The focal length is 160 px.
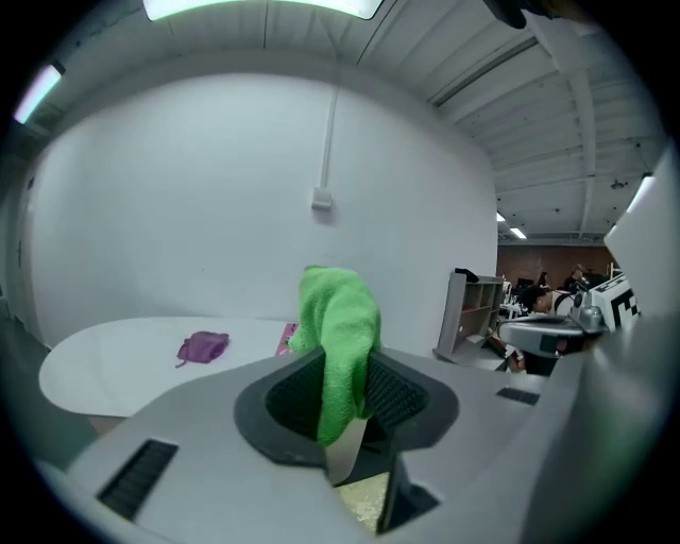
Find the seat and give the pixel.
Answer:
[366,499]

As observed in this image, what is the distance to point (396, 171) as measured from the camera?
0.84 meters

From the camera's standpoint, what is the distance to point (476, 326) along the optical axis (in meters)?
1.26

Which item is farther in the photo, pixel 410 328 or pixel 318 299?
pixel 410 328

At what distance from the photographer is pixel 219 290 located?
61.1 cm

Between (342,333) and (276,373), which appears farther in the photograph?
(342,333)

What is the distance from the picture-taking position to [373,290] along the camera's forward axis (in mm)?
850

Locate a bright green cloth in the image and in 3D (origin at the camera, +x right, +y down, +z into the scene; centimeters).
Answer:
(338,341), at (-0.1, 4.7, 9.9)

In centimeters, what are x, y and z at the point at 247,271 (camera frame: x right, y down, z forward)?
(-41.1, 0.8, 64.6)

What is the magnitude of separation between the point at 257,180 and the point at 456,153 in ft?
5.09

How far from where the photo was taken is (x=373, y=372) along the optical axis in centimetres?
9.1

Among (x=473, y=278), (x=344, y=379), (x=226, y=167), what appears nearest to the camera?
(x=344, y=379)

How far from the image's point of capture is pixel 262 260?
66.5cm

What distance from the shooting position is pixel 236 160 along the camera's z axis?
0.58m

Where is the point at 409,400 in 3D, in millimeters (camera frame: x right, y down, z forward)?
(33, 63, 61)

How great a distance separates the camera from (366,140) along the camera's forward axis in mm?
761

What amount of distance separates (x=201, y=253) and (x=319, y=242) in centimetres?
54.1

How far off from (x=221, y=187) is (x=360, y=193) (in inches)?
26.32

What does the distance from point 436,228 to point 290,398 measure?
117.0cm
